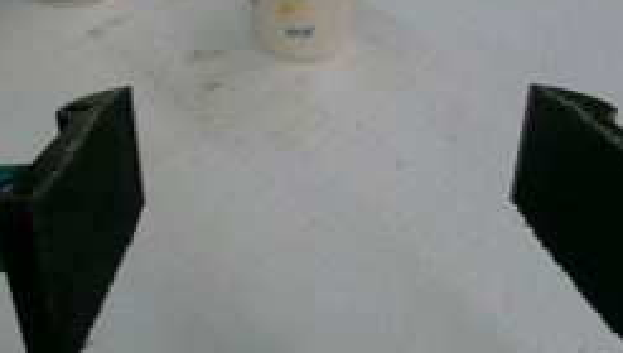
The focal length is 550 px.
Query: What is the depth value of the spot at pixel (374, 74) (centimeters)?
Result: 30.4cm
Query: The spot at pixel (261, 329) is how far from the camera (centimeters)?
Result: 19.8cm
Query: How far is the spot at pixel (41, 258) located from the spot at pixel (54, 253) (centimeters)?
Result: 0.3cm
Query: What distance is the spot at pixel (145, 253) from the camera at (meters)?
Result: 0.219m
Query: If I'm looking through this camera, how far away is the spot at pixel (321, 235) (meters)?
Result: 0.227m
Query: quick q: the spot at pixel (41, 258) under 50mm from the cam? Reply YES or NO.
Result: NO
